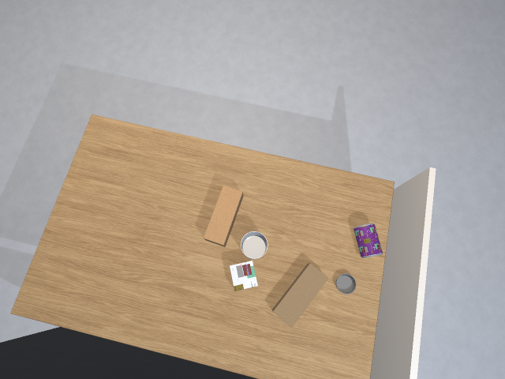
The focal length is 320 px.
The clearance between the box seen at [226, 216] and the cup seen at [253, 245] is 53 millimetres.
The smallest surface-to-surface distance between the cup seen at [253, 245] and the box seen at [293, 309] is 138 millimetres.
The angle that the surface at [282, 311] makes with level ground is 0°.
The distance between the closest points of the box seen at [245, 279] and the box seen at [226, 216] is 70 millimetres.
